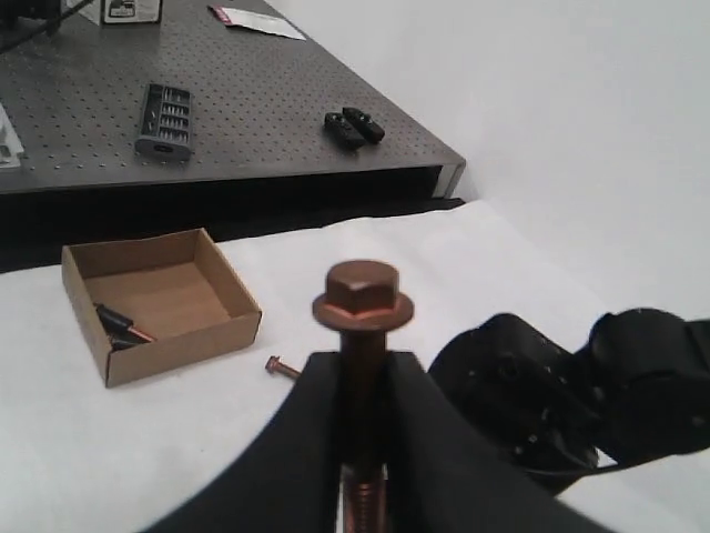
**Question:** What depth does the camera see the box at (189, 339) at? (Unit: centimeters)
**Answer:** It's 51.9 centimeters away.

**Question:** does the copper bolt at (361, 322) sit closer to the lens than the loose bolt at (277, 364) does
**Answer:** yep

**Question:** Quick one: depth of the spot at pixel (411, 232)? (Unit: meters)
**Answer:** Around 0.882 meters.

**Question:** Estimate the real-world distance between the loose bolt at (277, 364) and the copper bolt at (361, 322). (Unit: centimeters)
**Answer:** I get 48.6 centimeters.

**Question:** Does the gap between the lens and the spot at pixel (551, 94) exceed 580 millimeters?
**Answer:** yep

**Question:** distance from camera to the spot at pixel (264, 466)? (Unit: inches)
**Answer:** About 2.9 inches.

